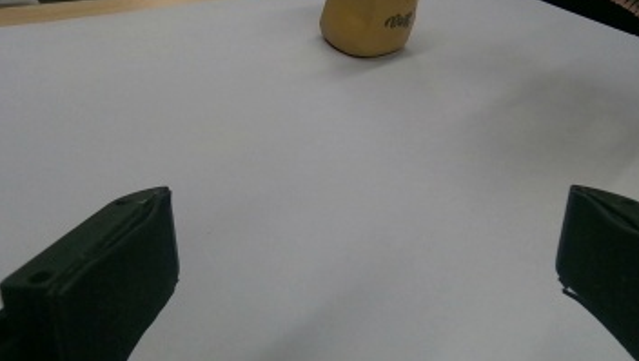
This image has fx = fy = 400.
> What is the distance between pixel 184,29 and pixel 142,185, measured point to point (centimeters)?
19.4
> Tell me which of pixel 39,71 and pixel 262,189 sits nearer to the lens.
pixel 262,189
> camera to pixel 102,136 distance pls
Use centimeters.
22.4
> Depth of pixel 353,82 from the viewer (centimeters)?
30.7
